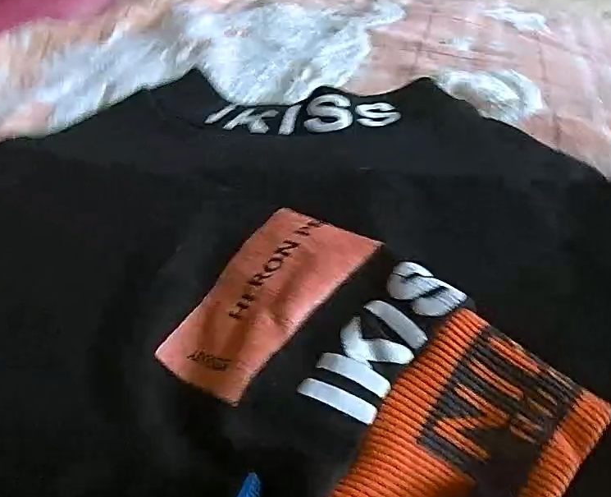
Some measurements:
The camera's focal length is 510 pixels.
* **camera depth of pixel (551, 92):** 26.0 centimeters
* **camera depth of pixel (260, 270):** 15.5 centimeters
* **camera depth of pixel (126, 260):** 16.9 centimeters
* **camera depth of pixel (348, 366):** 12.1 centimeters
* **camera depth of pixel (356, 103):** 23.7 centimeters
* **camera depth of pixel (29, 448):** 12.7 centimeters
